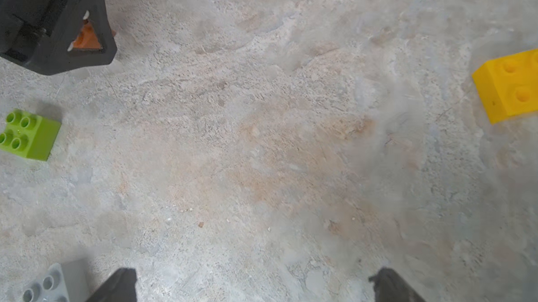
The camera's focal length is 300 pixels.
Q1. If the green brick at (29, 135) is towed to the right on screen, is it being pulled toward the yellow square plastic brick at (519, 81)?
A1. yes

Q2. Which of the yellow square plastic brick at (519, 81) or the green brick at (29, 135) would a wiper moving downward from the image's top border reach sooner?
A2. the yellow square plastic brick

Q3. To set a cup down as far from the green brick at (29, 135) as possible, which side of the image should it go on, left or right?
A3. right

Q4. When handing tools across in bottom-to-top image order, which of the yellow square plastic brick at (519, 81) or the green brick at (29, 135) passes over first?
A4. the green brick

Q5. If the photo were rotated a quarter turn counterclockwise, would the yellow square plastic brick at (519, 81) end up nearer the bottom or top?
A5. top

